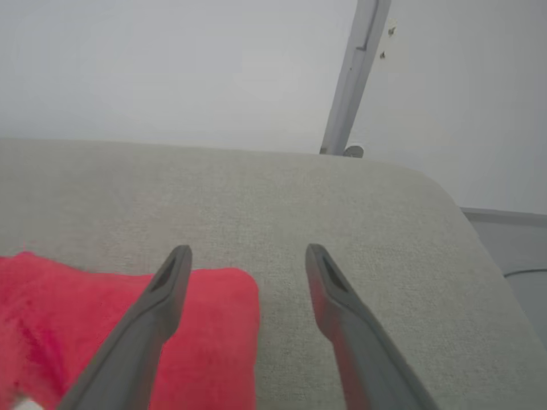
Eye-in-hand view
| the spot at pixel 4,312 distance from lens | 155 millimeters |
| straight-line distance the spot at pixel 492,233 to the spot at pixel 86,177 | 909 millimeters |
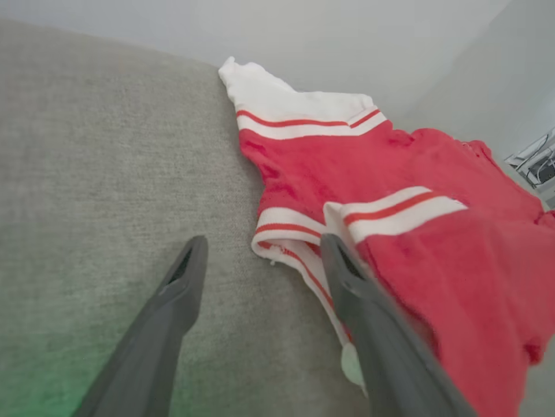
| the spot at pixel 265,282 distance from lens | 151 millimeters |
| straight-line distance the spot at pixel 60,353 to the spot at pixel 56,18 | 353 millimeters |
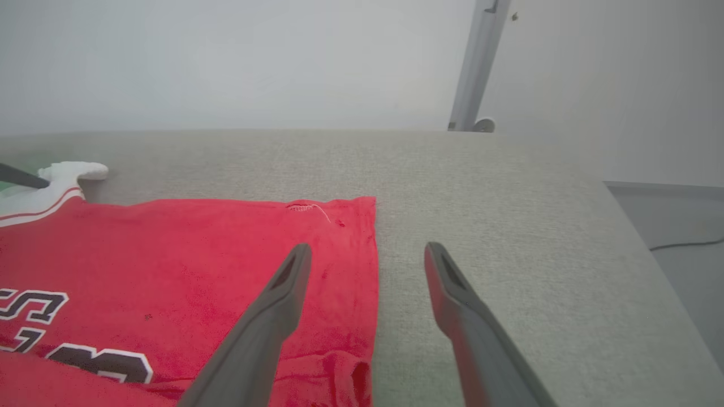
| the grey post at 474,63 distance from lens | 485 millimeters |
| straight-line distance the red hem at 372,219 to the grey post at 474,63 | 397 millimeters |
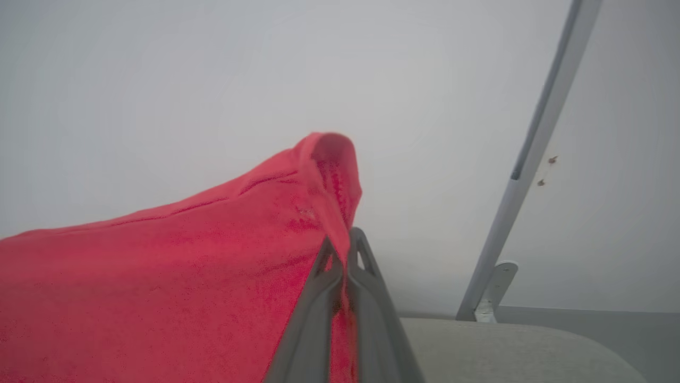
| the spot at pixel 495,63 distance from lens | 280 millimeters |
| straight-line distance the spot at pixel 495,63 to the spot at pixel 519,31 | 35 millimeters |
